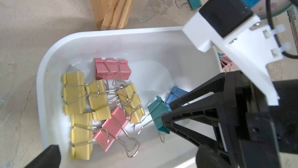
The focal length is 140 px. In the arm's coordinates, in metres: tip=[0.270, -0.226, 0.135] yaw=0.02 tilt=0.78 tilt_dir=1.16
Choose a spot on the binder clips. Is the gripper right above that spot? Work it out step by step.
Binder clips: at (100, 101)
Going straight down, the gripper lands at: (99, 129)
Error right in the picture ≈ 0.000 m
Error up in the picture ≈ 0.033 m
Picture right, in the arm's axes = (cos(yaw), sin(yaw)) = (cos(0.02), sin(0.02)) = (1.000, 0.020)
Picture up, in the arm's axes = (-sin(yaw), cos(yaw)) = (-0.020, 1.000)
Move = error right × picture right + error up × picture up = 0.000 × (1.000, 0.020) + 0.033 × (-0.020, 1.000) = (-0.001, 0.033) m
Goal = tip + move = (0.270, -0.226) + (-0.001, 0.033) = (0.269, -0.193) m
Length of the move = √((-0.001)² + 0.033²) = 0.033 m
Lined up (within 0.02 m)? 0.033 ≥ 0.02, so no
